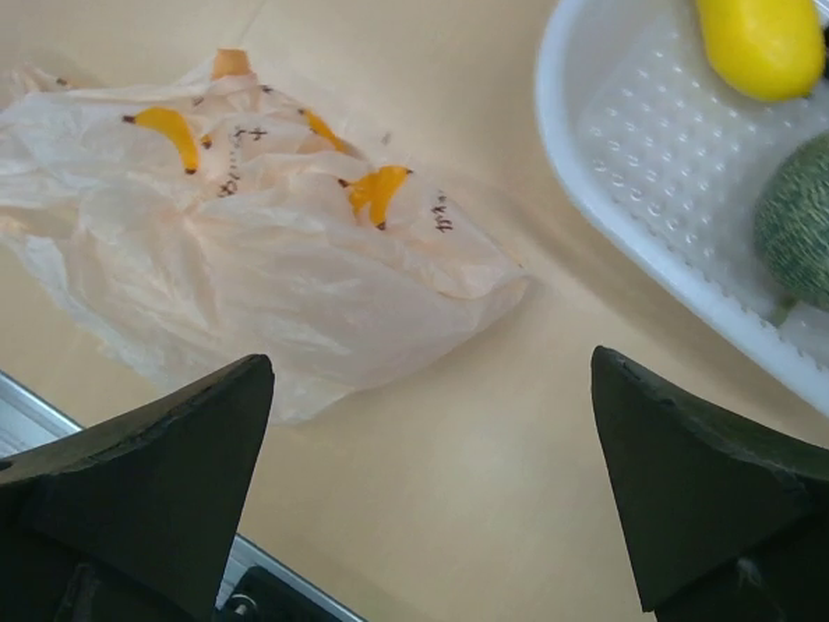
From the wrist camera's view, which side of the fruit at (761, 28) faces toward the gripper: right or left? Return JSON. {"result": "left"}
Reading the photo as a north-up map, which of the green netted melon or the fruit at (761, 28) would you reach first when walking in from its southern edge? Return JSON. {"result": "the green netted melon"}
